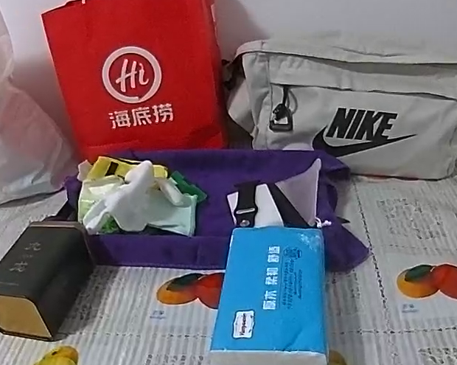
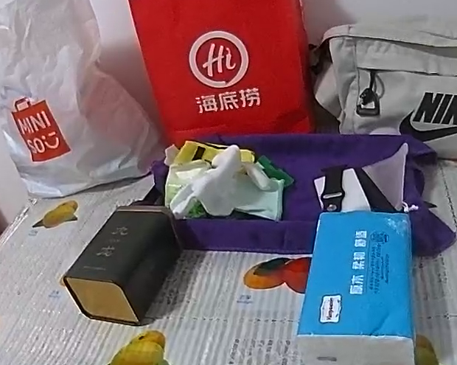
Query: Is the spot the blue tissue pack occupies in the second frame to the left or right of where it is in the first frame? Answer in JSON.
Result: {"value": "right"}
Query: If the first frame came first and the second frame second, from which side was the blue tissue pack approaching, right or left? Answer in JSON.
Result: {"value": "left"}
